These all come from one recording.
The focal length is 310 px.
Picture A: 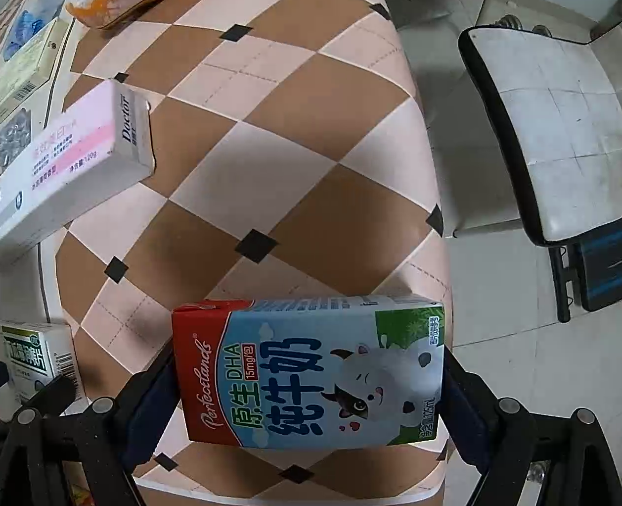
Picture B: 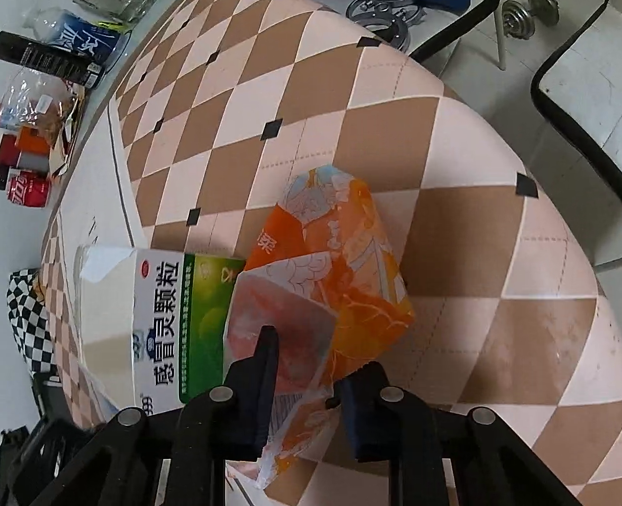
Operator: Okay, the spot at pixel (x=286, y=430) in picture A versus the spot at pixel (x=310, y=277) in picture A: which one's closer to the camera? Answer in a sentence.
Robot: Looking at the spot at pixel (x=286, y=430) in picture A and the spot at pixel (x=310, y=277) in picture A, what sits nearer the lens is the spot at pixel (x=286, y=430) in picture A.
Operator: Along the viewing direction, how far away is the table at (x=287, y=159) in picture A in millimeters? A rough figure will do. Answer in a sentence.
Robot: From the lens, the table at (x=287, y=159) in picture A is about 135 millimeters away.
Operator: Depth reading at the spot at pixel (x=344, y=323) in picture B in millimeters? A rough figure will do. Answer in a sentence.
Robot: In camera coordinates, the spot at pixel (x=344, y=323) in picture B has a depth of 94 millimeters.
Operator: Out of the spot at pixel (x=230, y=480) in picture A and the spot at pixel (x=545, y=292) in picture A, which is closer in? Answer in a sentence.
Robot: Measured from the camera, the closer of the spot at pixel (x=230, y=480) in picture A and the spot at pixel (x=545, y=292) in picture A is the spot at pixel (x=230, y=480) in picture A.
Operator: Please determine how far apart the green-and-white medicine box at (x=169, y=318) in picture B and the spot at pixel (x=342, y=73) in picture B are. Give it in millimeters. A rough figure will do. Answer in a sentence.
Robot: Going straight from the green-and-white medicine box at (x=169, y=318) in picture B to the spot at pixel (x=342, y=73) in picture B covers 166 millimeters.
